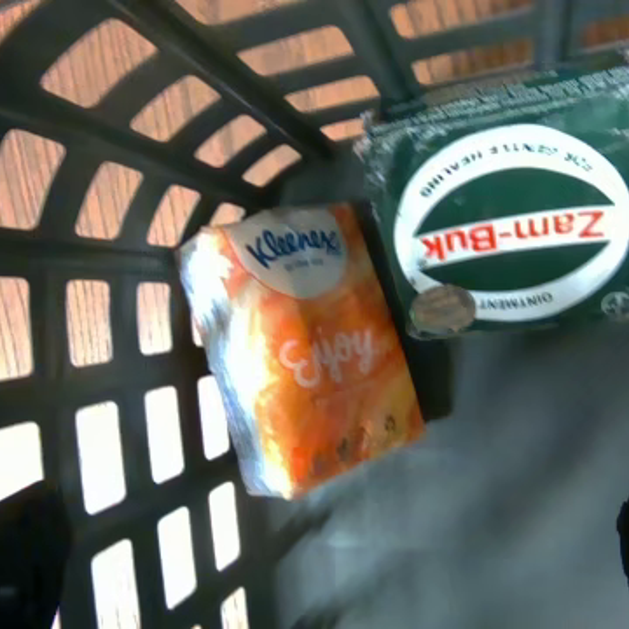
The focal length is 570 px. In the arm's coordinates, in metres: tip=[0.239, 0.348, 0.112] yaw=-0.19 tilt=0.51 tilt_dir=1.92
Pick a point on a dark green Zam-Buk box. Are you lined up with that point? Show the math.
Dark green Zam-Buk box: at (507, 159)
Going straight down, the gripper lands at: (402, 430)
Offset right in the image ≈ 0.028 m
Offset up in the image ≈ 0.068 m
Image right, in the arm's axes = (cos(yaw), sin(yaw)) = (cos(-0.19), sin(-0.19)) = (0.982, -0.189)
Image up, in the arm's axes = (-sin(yaw), cos(yaw)) = (0.189, 0.982)
Move = offset right × image right + offset up × image up = 0.028 × (0.982, -0.189) + 0.068 × (0.189, 0.982) = (0.040, 0.061) m
New position = tip + move = (0.239, 0.348) + (0.040, 0.061) = (0.279, 0.409) m
Distance to move = √(0.040² + 0.061²) = 0.073 m
Lined up (within 0.02 m)? 0.073 ≥ 0.02, so no
